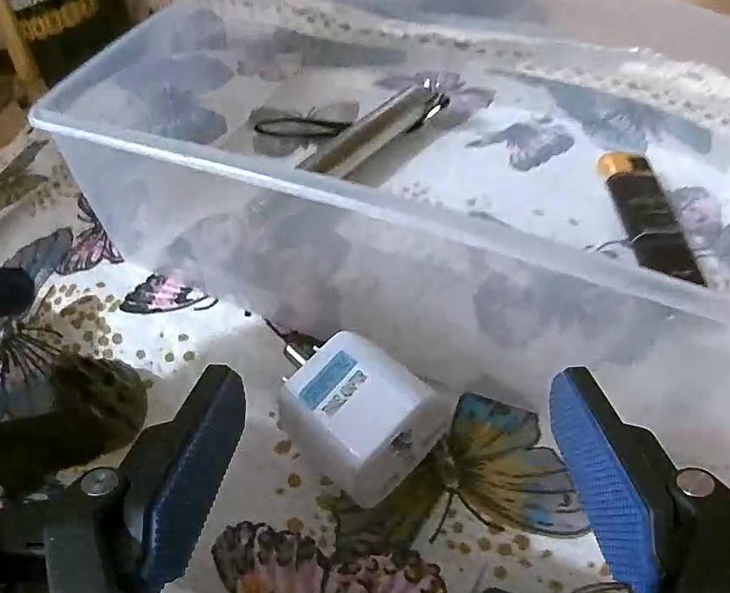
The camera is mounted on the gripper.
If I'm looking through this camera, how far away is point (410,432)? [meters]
Roughly 0.117 m.
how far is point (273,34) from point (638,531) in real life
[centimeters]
Estimated: 25.8 cm.
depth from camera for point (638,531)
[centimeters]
6.7 cm.
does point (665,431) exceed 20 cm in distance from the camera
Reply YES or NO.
NO
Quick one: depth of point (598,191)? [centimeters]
19.7 cm or so.
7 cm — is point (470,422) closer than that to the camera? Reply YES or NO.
NO
